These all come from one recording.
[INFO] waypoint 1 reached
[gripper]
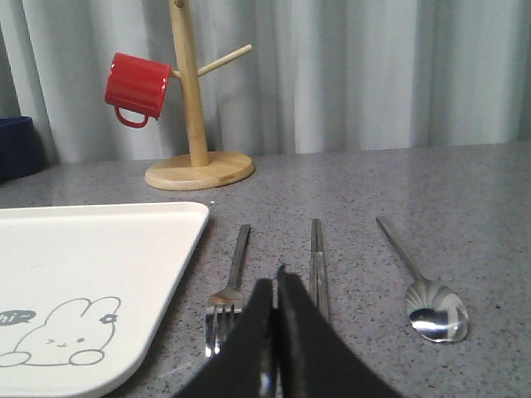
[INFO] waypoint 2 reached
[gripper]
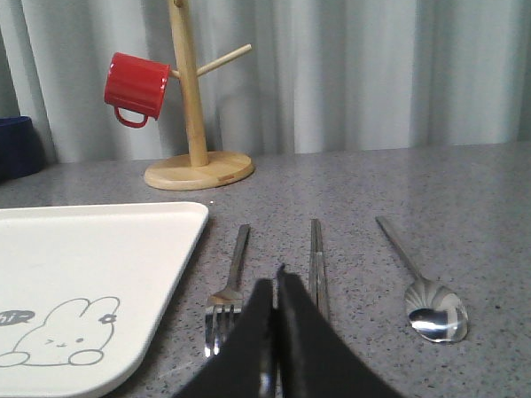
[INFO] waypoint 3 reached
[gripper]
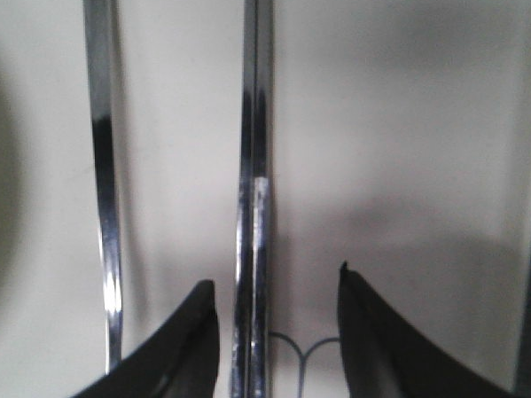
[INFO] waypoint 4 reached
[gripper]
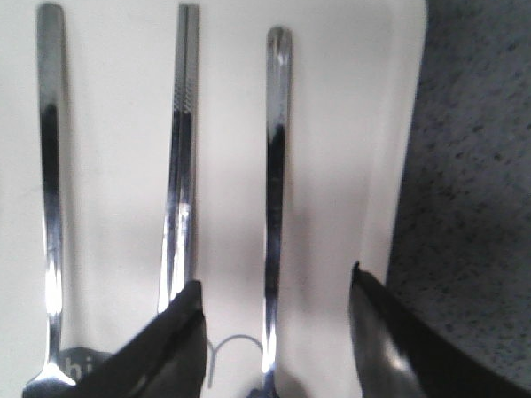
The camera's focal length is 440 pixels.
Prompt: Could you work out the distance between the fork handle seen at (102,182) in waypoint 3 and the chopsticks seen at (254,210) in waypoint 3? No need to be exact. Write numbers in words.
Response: fifty-one millimetres

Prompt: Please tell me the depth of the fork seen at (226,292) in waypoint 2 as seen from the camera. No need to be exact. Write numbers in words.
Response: two hundred ninety-nine millimetres

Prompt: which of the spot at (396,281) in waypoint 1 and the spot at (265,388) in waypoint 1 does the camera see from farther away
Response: the spot at (396,281) in waypoint 1

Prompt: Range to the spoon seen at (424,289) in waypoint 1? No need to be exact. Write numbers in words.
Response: three hundred six millimetres

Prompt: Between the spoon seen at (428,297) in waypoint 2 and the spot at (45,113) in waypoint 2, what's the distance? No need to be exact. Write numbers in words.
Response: six hundred forty-one millimetres

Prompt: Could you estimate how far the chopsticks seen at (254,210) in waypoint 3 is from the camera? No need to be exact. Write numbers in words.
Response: one hundred forty-three millimetres

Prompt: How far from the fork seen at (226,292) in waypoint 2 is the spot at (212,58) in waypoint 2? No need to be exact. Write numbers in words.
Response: four hundred forty-six millimetres

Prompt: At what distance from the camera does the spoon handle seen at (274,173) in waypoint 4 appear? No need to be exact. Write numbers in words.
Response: one hundred seventy-four millimetres

